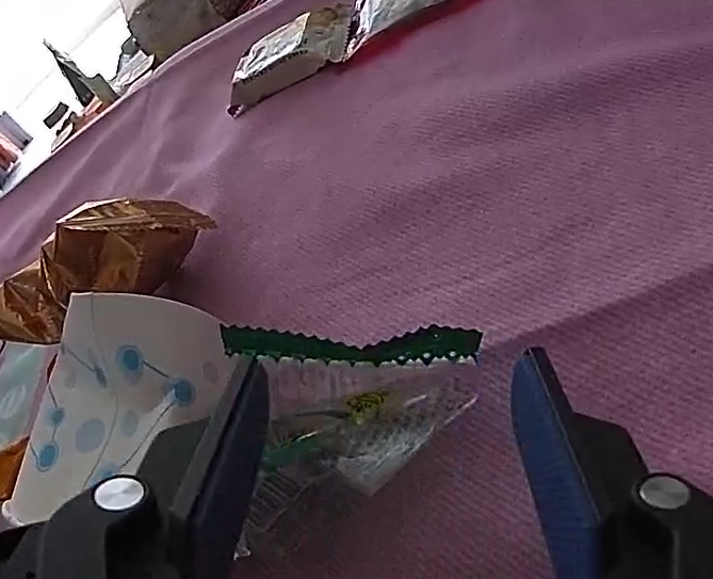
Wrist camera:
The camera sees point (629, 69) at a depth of 6.1 in.
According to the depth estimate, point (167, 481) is 3.5 in from the camera.
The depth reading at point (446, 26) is 8.7 in.
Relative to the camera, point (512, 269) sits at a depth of 5.7 in.
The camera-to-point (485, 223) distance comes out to 6.2 in.
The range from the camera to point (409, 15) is 9.2 in.
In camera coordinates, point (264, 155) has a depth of 9.4 in.
